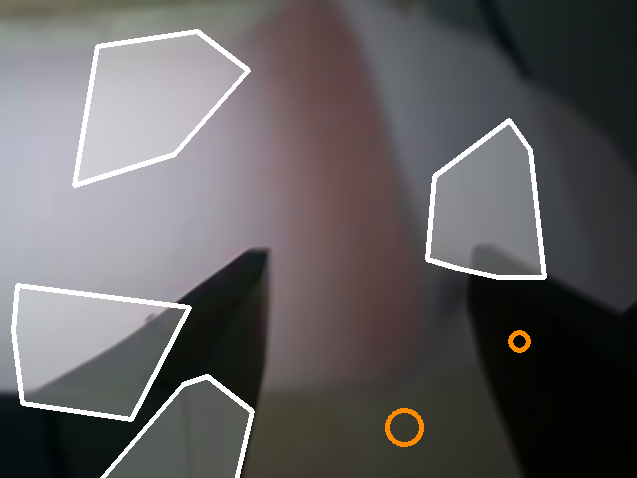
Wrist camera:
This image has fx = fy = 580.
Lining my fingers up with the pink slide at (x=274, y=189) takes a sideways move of twenty-two millimetres to the left.
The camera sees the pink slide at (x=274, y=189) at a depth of one hundred seventy-one millimetres.
